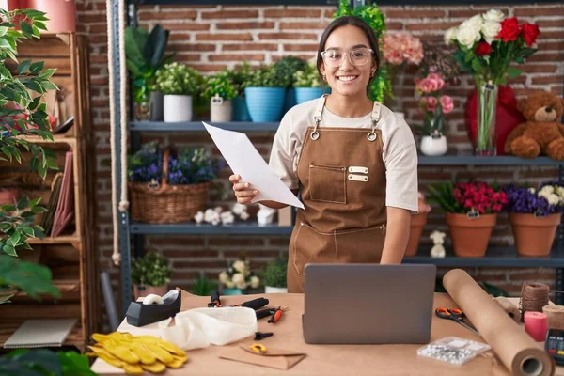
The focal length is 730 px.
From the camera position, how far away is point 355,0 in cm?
357

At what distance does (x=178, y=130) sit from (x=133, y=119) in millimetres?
293

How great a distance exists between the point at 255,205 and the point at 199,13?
109 cm

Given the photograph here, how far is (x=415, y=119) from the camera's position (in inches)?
157

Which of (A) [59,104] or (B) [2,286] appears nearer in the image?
(B) [2,286]

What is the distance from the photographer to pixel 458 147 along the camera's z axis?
13.2ft

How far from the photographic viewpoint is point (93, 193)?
3.99 meters

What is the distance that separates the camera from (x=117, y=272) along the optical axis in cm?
412

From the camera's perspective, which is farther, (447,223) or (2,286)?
(447,223)

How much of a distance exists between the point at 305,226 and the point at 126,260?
1498mm

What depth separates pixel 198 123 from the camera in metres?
3.62

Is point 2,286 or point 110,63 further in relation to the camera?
point 110,63

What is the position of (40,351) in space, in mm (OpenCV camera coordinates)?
(-424, 287, 1274)

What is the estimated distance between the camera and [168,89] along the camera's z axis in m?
3.59

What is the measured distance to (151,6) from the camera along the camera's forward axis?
3.96 metres

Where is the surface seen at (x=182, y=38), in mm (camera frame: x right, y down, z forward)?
(-543, -821, 3971)

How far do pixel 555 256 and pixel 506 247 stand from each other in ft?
1.08

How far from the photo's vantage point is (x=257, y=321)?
1.89 metres

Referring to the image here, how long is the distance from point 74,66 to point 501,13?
2112 millimetres

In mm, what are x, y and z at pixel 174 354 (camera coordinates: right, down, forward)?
(-241, 373, 1623)

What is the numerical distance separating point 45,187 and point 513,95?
2557 mm
